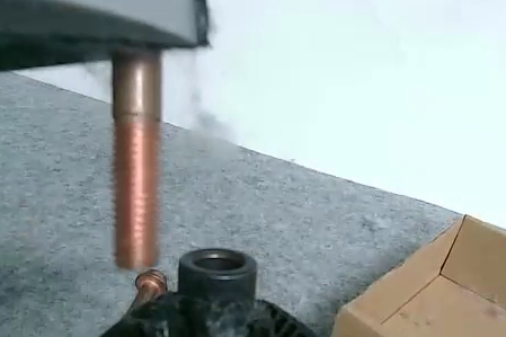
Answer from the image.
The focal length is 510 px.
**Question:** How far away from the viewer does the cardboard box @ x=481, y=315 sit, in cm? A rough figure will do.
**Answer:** 34 cm

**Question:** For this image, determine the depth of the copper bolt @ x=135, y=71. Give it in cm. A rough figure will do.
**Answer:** 9 cm

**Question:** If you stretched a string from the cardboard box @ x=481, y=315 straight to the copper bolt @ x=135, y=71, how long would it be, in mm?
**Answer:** 315 mm

